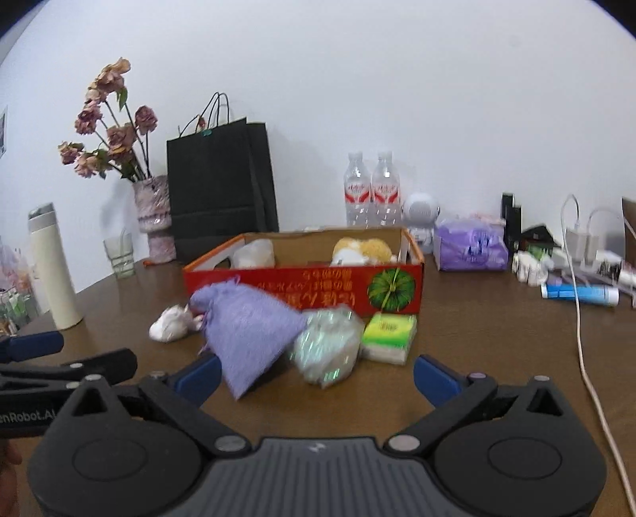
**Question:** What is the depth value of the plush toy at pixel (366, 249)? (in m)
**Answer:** 0.501 m

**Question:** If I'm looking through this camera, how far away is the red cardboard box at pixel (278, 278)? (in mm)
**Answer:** 369 mm

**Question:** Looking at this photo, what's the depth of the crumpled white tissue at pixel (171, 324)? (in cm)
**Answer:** 33.5 cm

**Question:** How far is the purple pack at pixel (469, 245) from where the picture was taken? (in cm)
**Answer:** 48.5 cm

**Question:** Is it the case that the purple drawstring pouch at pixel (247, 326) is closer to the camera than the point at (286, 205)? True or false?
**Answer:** true

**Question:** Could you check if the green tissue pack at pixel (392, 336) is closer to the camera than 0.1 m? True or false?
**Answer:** false

